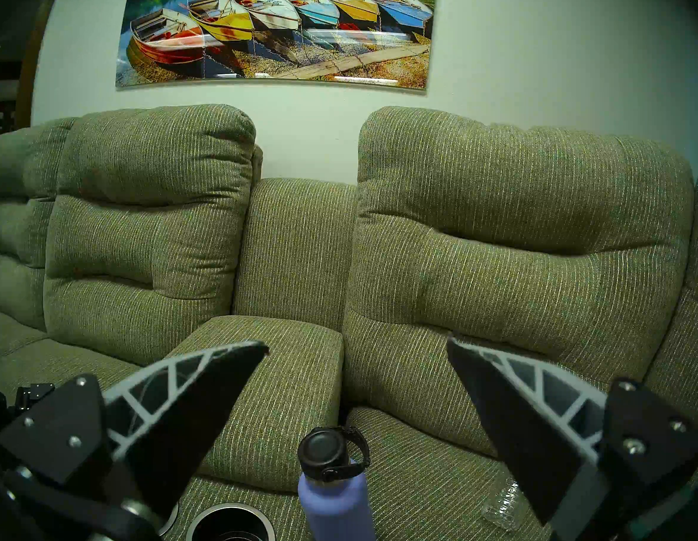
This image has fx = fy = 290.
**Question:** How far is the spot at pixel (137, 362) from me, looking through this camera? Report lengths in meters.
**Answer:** approximately 0.647 m

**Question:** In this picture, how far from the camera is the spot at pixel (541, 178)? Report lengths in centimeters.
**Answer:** approximately 47.9 cm

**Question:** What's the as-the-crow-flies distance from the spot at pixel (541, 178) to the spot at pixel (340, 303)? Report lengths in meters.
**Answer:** approximately 0.516 m

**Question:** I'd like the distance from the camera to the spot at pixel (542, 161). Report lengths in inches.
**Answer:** approximately 18.8 in

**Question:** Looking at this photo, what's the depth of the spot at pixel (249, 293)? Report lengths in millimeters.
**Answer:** approximately 736 mm

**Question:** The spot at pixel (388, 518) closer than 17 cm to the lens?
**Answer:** no

